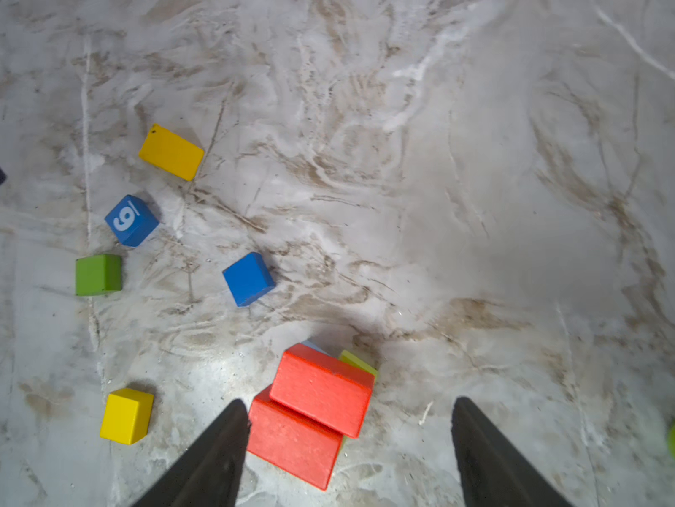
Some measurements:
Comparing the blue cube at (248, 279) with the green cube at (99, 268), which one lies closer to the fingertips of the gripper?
the blue cube
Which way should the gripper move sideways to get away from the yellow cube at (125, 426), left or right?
right
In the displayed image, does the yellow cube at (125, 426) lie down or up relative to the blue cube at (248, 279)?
down
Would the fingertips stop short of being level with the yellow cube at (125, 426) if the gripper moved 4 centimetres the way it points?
yes
